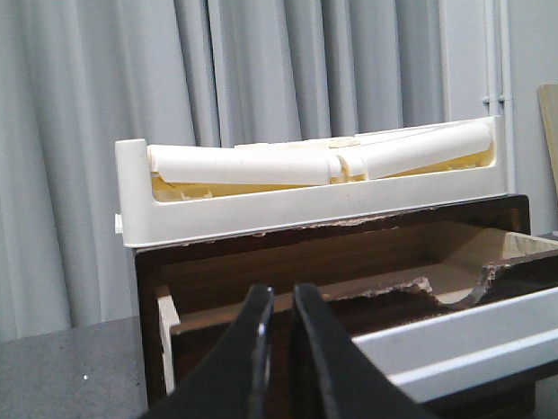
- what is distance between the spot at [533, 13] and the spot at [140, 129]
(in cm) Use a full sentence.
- Taking depth into account, the spot at [533, 13] and the spot at [140, 129] are 99.3 centimeters apart.
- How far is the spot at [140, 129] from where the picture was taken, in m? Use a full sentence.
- From where the picture was taken, the spot at [140, 129] is about 0.798 meters away.
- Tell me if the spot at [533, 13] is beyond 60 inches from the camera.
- no
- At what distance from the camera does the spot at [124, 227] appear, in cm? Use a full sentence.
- Relative to the camera, the spot at [124, 227] sits at a depth of 30.0 centimeters.
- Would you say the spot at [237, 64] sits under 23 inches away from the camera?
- no
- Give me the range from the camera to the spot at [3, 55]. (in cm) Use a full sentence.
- The estimated depth of the spot at [3, 55] from the camera is 68.5 centimeters.
